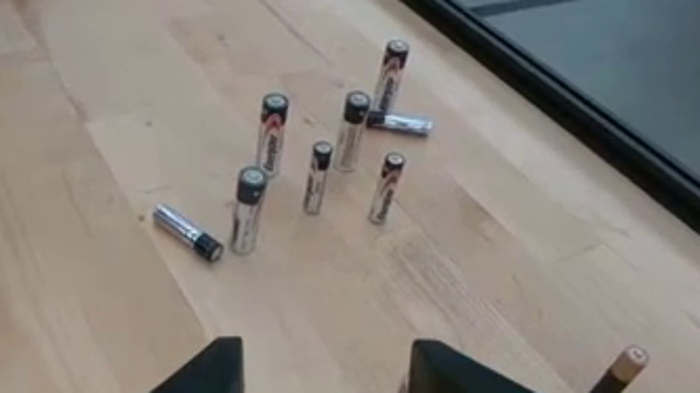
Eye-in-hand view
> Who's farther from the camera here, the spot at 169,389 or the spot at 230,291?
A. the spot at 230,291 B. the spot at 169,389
A
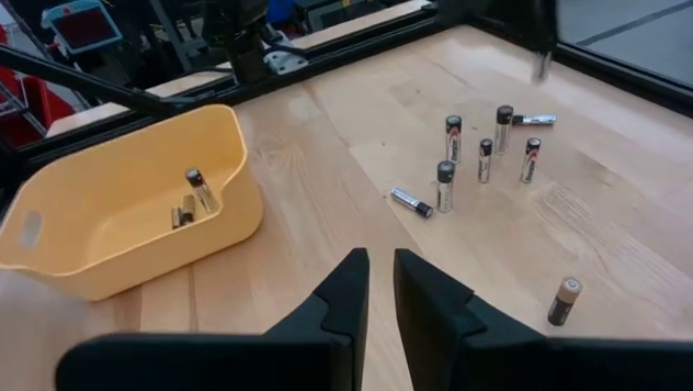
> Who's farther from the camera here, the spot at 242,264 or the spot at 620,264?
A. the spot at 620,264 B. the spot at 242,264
B
